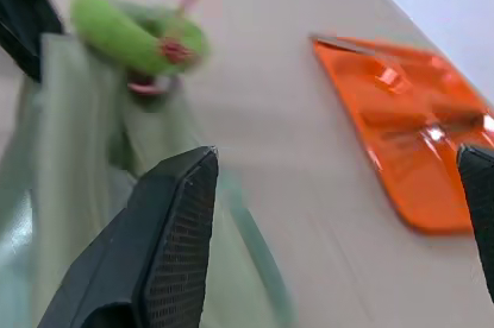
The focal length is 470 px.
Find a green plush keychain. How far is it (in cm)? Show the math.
Pixel: (154, 42)
Edge pixels: (145, 6), (152, 94)
Span in pixels = √((152 − 145)² + (94 − 6)²) = 88 px
True span ≈ 5.0 cm
Depth = focal length × true span / span in pixels = 470 × 5.0 / 88 = 26.7 cm
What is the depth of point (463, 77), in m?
0.74
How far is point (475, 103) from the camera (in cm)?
64.7
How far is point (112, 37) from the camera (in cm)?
24.3
